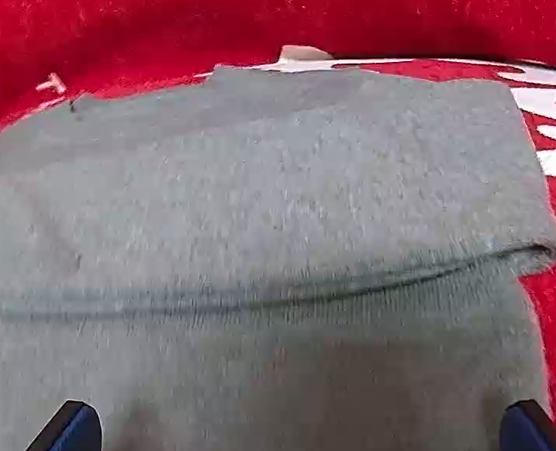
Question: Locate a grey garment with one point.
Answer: column 187, row 284

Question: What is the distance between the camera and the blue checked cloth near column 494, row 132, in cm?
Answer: blue checked cloth not visible

